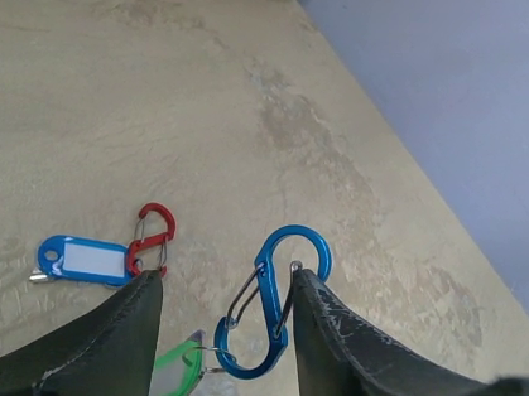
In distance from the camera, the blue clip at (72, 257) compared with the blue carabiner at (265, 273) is farther.
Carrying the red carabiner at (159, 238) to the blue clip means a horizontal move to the left in the frame.
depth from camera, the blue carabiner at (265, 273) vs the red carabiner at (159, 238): closer
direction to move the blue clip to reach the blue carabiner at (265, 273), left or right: right
